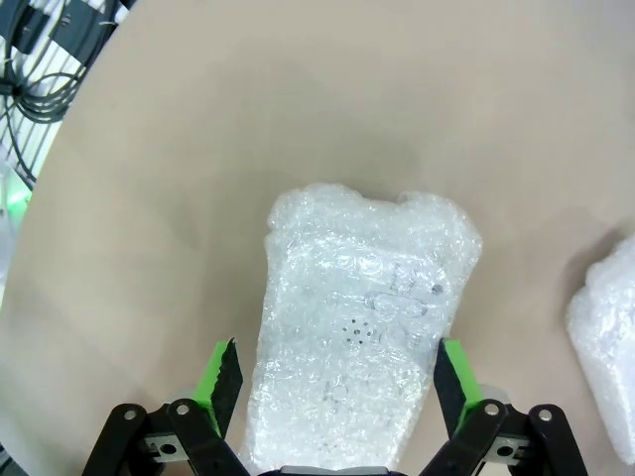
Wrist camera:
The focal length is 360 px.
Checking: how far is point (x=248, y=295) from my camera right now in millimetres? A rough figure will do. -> I'd say 197 millimetres.
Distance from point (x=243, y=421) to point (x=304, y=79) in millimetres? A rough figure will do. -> That's roughly 211 millimetres.
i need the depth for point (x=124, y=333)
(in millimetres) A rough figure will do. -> I'd say 214 millimetres.
